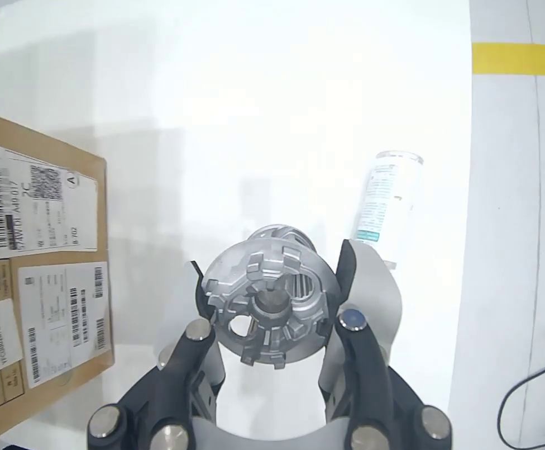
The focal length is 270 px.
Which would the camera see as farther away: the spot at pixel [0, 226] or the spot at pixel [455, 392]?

the spot at pixel [455, 392]

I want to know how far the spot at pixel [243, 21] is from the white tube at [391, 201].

9.0 in

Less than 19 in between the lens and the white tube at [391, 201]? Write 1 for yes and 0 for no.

1

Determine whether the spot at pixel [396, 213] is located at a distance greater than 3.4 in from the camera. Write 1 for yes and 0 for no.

1

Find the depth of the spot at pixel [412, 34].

9.9 in

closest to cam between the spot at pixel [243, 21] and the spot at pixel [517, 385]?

the spot at pixel [243, 21]

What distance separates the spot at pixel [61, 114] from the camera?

12.1 in

